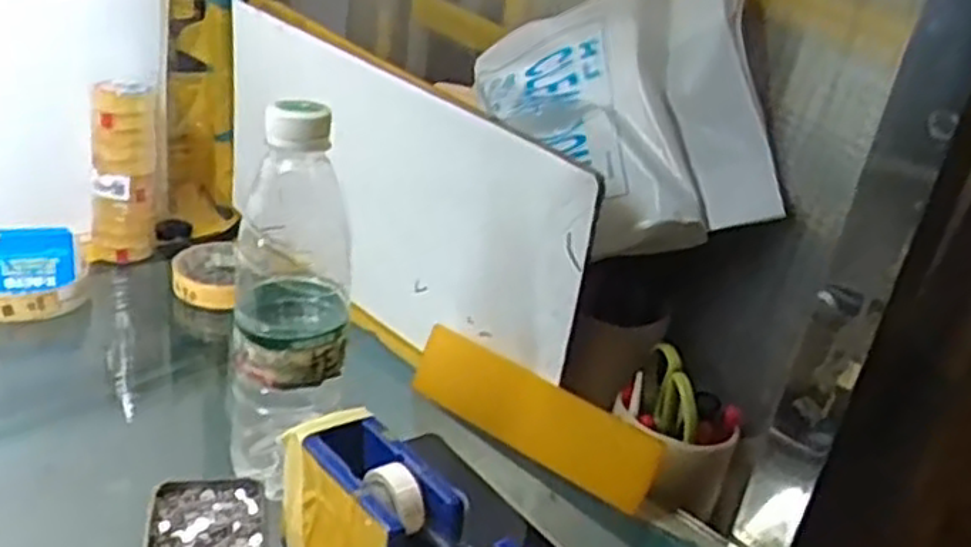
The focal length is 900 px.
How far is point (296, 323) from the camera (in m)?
0.468
